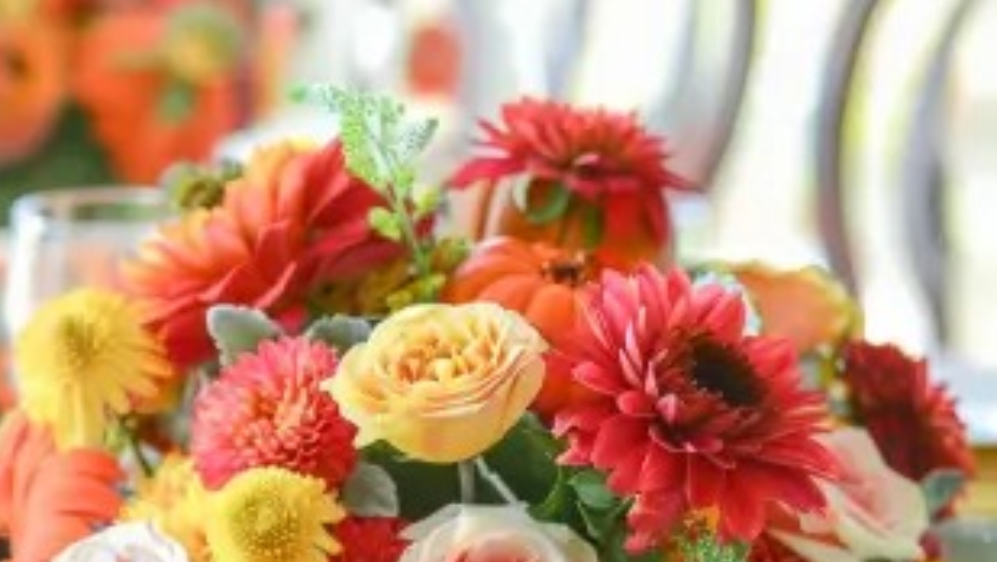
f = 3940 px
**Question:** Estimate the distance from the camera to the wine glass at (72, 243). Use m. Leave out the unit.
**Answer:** 1.79

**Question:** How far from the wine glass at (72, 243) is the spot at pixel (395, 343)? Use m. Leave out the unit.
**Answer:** 0.57

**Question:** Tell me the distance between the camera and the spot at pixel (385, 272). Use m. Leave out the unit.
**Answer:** 1.36

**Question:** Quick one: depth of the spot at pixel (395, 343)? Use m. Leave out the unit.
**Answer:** 1.26

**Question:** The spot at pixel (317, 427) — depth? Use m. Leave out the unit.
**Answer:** 1.26

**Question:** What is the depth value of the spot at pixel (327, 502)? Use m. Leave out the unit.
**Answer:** 1.25

